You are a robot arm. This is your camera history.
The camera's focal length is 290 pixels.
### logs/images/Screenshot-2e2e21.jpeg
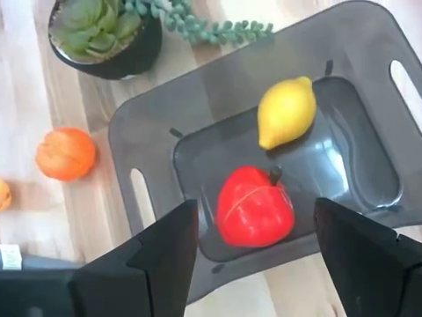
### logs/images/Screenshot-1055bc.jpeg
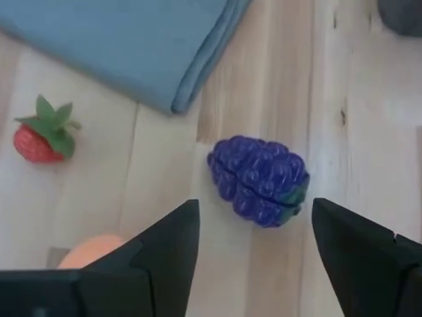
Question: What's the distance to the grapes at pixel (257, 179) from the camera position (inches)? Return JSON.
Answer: {"estimate_in": 5.9}

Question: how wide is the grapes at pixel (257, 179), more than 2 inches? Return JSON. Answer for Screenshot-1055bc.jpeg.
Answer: {"estimate": true}

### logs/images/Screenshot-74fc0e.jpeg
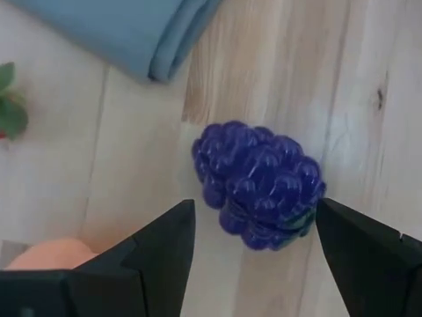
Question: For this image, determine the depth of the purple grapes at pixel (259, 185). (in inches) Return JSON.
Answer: {"estimate_in": 4.2}

